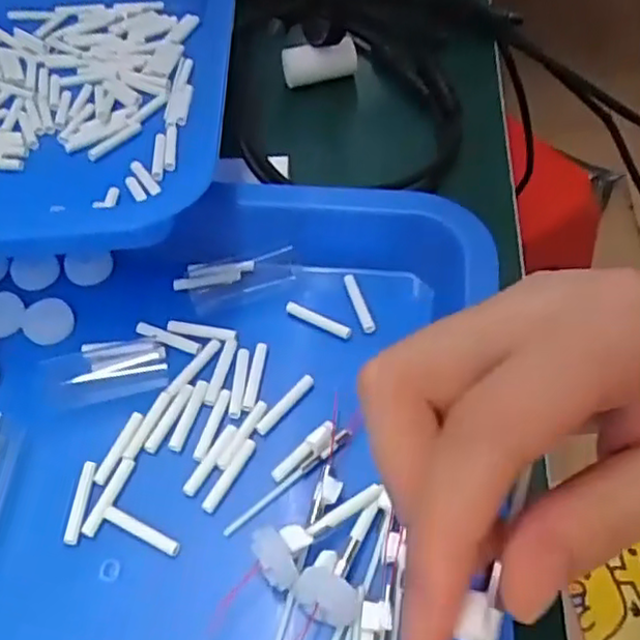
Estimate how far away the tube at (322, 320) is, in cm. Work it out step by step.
Opposite edges: (285, 305), (351, 336)
Physical size ≈ 3.1 cm
Size in pixels = sqrt((351 - 285)^2 + (336 - 305)^2) = 73 px
Focal length ≈ 710 px
Depth = focal length * physical size / size in pixels = 710 * 3.1 / 73 = 30.2 cm
